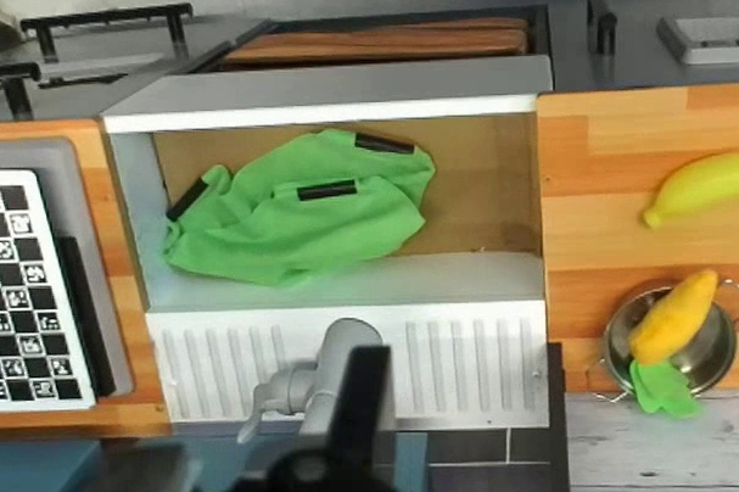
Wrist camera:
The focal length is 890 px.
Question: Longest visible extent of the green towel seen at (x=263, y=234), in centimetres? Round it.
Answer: 25 cm

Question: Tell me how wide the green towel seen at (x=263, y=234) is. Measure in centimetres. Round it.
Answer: 11 cm

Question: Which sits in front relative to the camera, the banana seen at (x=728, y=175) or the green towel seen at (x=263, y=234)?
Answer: The banana

